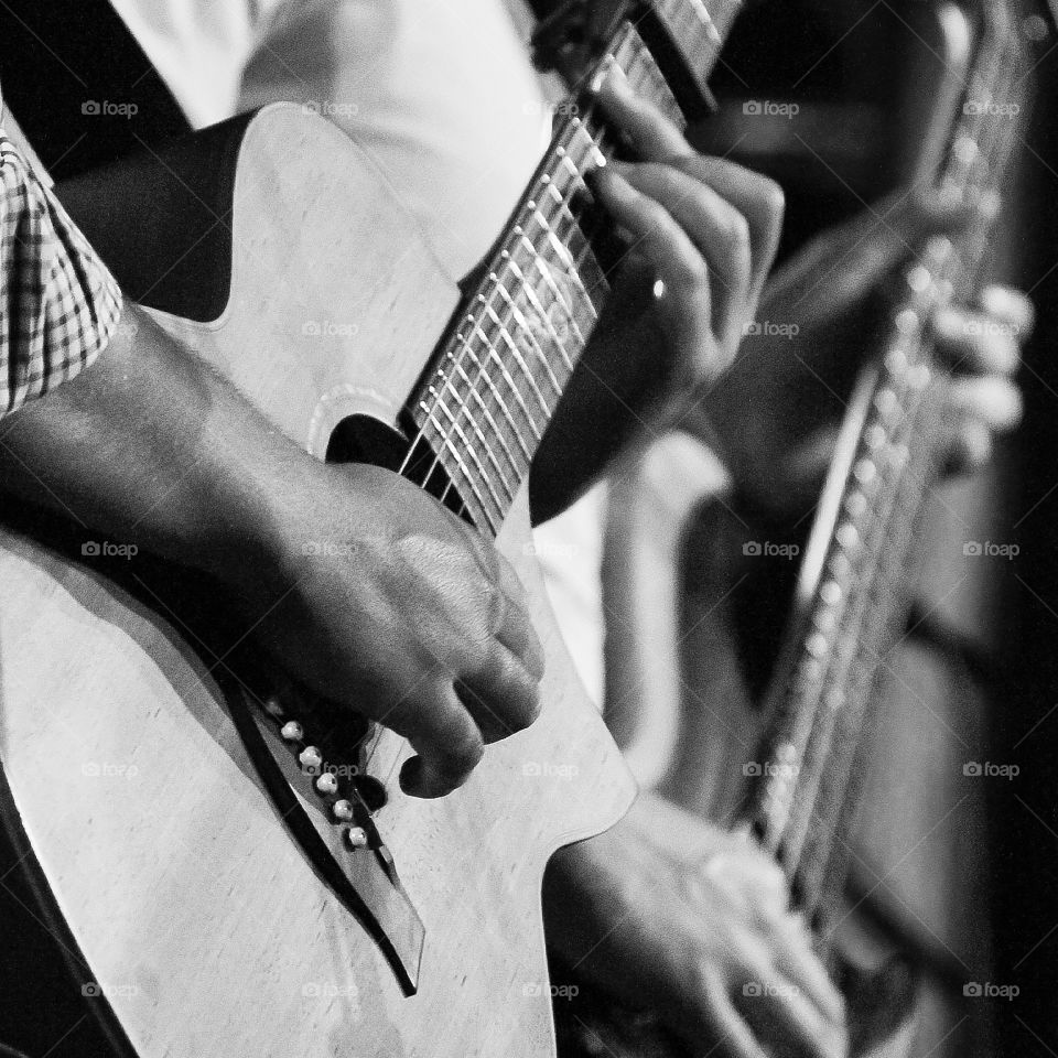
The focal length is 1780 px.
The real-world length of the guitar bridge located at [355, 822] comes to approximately six inches.
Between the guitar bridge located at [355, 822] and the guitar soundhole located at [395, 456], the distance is seven inches.
